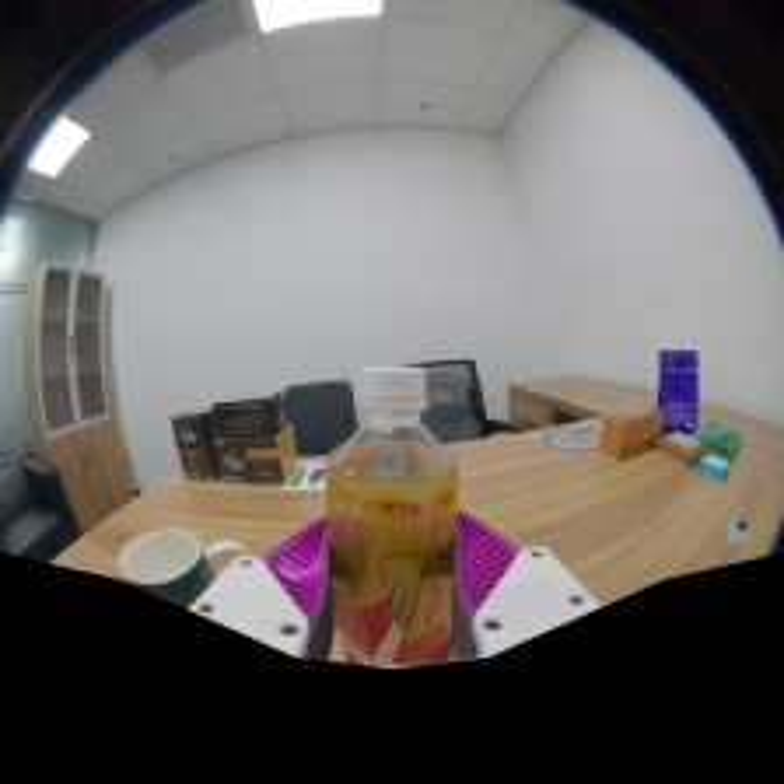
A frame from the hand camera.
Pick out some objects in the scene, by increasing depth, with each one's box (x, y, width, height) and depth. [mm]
- purple plastic basket: [266, 511, 252, 147], 96 mm
- orange box: [602, 410, 60, 52], 429 mm
- black cardboard box: [214, 427, 84, 59], 539 mm
- black cardboard box: [172, 410, 48, 70], 543 mm
- wooden cabinet: [508, 385, 90, 42], 1203 mm
- black office chair: [410, 360, 112, 84], 1332 mm
- black office chair: [284, 382, 73, 73], 1501 mm

